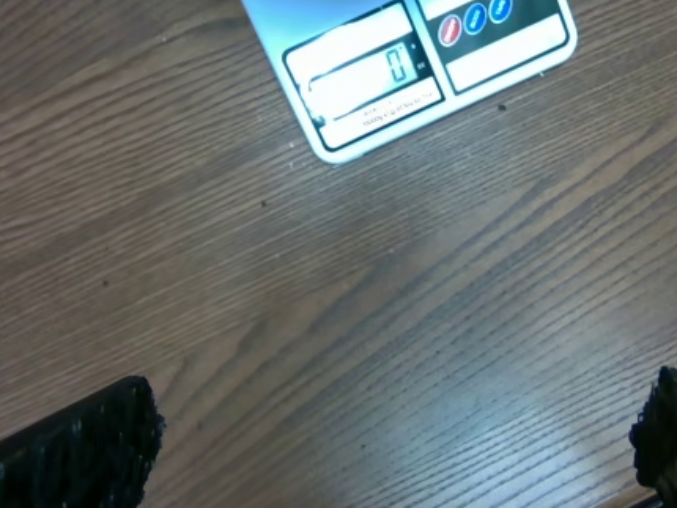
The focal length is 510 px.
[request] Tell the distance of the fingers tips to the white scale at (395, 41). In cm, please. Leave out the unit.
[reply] 20.8
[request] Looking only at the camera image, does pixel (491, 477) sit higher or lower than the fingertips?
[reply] lower
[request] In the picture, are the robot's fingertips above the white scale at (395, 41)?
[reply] no
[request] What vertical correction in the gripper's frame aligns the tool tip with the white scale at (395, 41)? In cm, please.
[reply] 4.2 up
